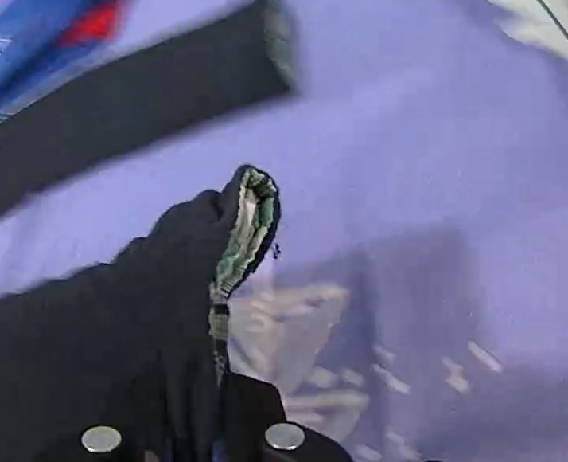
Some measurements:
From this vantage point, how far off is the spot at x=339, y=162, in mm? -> 263 millimeters.
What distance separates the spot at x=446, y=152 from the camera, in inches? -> 9.5 inches.
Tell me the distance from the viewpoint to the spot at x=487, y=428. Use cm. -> 16.1 centimeters.
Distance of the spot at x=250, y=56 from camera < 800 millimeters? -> Yes.
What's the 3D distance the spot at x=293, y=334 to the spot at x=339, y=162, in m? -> 0.099 meters.
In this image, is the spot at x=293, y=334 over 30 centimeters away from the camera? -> No.
